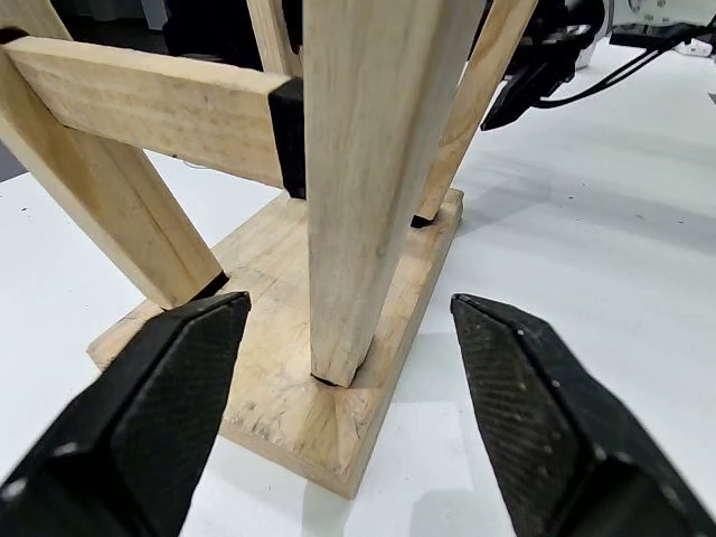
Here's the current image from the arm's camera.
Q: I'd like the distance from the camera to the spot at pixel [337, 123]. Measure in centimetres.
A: 6.7
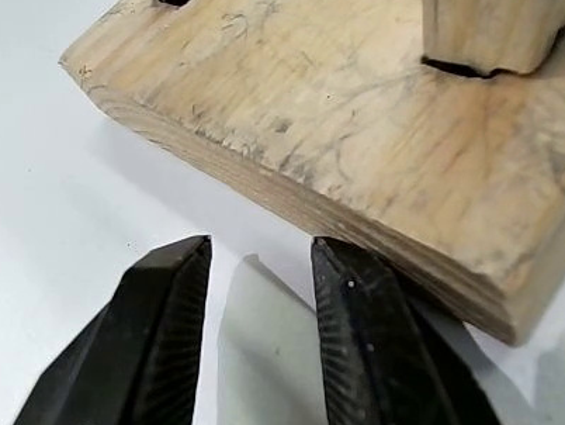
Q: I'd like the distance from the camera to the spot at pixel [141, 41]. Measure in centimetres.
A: 14.5
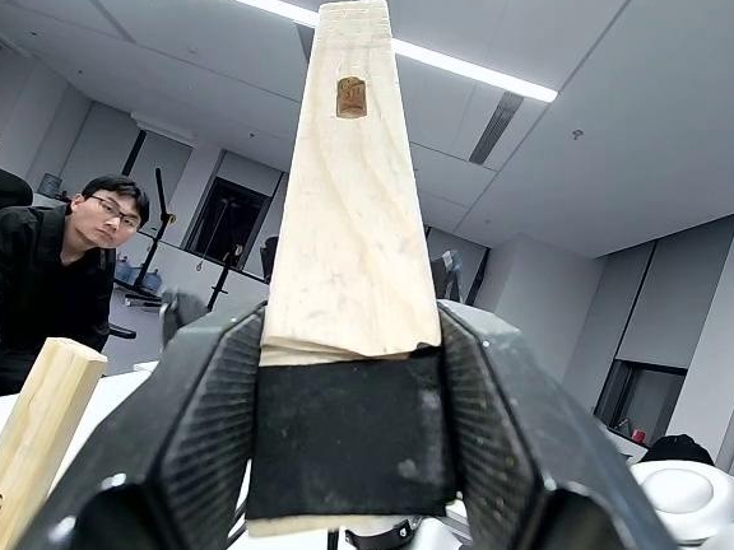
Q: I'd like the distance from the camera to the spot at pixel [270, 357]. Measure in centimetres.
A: 8.0
